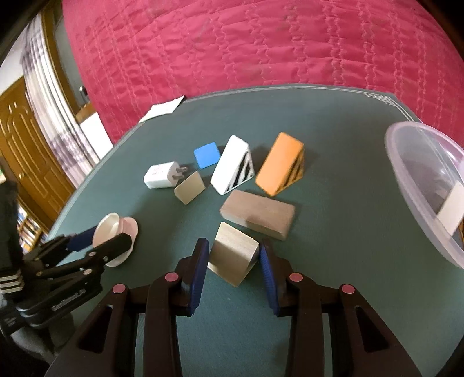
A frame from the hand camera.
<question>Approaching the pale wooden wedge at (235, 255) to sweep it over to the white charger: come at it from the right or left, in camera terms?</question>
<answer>Right.</answer>
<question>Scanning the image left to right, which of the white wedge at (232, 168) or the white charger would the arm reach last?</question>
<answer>The white wedge.</answer>
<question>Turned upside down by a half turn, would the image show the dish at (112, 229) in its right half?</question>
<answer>Yes.</answer>
